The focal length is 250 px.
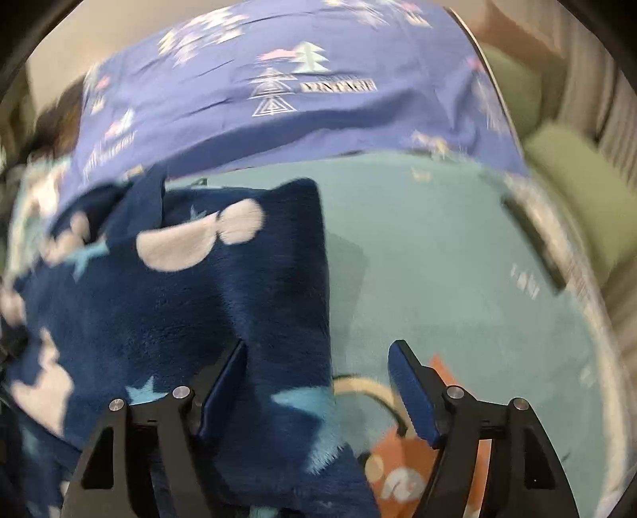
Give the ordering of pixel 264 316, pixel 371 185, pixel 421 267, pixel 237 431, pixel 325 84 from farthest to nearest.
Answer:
pixel 325 84
pixel 371 185
pixel 421 267
pixel 264 316
pixel 237 431

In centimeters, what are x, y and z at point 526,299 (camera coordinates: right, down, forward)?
(18.4, 1.7, 16.0)

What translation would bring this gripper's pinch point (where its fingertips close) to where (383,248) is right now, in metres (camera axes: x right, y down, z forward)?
(0.044, -0.059, 0.043)

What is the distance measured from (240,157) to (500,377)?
462 millimetres

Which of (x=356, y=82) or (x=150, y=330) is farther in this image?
(x=356, y=82)

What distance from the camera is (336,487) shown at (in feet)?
0.22

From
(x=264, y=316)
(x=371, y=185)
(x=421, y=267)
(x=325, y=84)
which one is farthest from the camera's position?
(x=325, y=84)

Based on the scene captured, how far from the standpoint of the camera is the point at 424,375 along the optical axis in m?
0.08

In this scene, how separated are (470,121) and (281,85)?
1.512ft

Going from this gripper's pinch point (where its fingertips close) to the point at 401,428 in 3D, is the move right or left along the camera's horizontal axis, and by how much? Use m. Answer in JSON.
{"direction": "right", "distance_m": 0.038}

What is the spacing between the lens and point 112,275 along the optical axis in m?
0.11

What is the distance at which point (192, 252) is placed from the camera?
12.3 cm

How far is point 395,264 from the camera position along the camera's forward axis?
163 millimetres

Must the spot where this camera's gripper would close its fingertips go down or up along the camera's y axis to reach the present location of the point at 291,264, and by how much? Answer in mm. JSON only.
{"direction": "up", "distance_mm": 44}

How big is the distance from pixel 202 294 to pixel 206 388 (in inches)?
2.13

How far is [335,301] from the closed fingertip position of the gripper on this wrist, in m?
0.03

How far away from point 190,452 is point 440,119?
633 mm

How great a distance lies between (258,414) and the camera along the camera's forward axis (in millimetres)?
87

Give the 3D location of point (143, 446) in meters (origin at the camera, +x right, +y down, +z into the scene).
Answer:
(-0.060, 0.057, 0.052)

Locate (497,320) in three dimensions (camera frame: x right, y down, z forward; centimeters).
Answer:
(12.5, 2.9, 13.9)

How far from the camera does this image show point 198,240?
126 mm

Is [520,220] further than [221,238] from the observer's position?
Yes

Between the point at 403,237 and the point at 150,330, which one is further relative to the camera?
the point at 403,237

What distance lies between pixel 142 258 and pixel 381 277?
15.1 centimetres

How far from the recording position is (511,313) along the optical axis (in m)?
0.15

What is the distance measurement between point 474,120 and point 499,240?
47.7cm

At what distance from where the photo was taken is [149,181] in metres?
0.17
